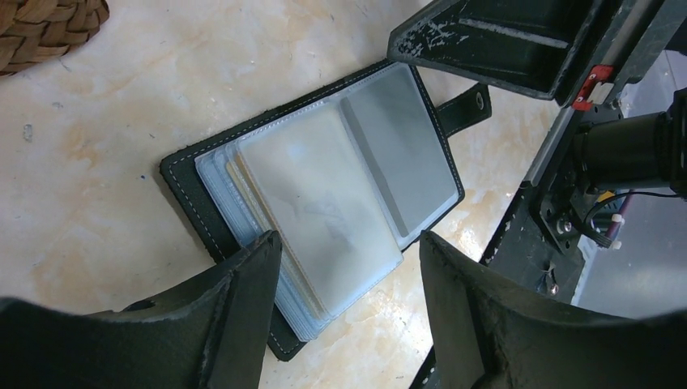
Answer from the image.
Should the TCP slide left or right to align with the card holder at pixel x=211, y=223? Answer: Left for the card holder at pixel x=211, y=223.
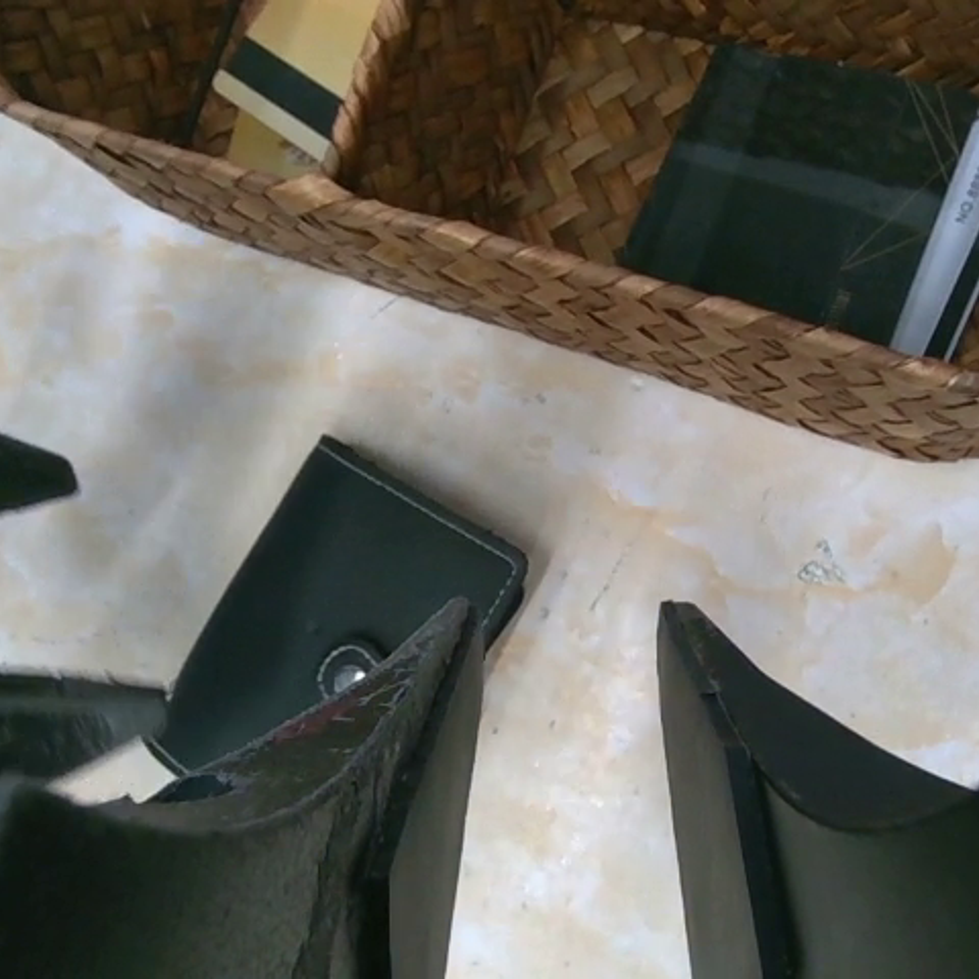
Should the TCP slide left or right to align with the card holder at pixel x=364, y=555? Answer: Left for the card holder at pixel x=364, y=555.
